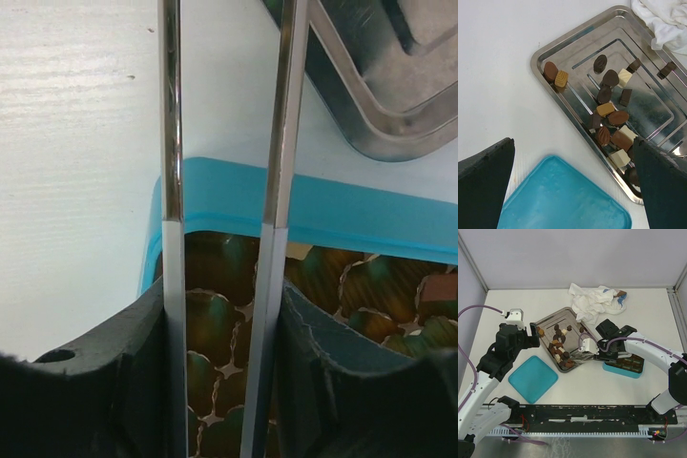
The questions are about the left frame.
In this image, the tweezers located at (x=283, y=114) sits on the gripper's right.
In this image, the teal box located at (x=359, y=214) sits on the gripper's right.
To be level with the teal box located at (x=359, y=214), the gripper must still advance 43 millimeters.
